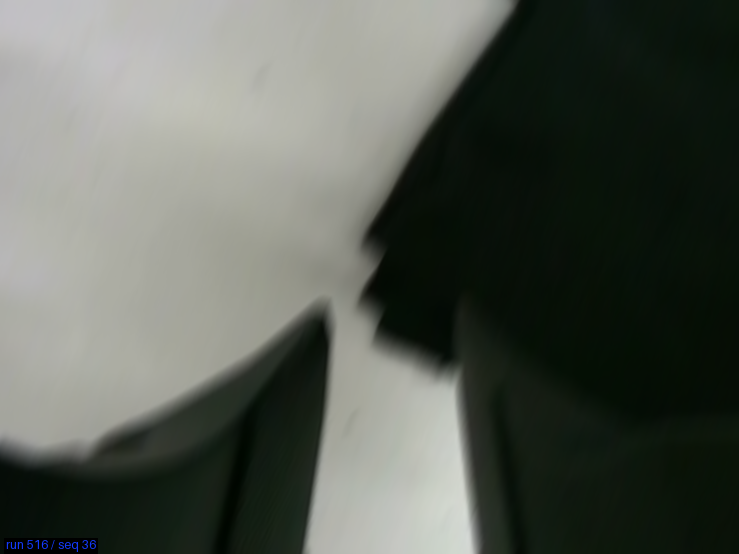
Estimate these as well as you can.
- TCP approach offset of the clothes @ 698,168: 79 mm
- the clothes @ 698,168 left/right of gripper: Right
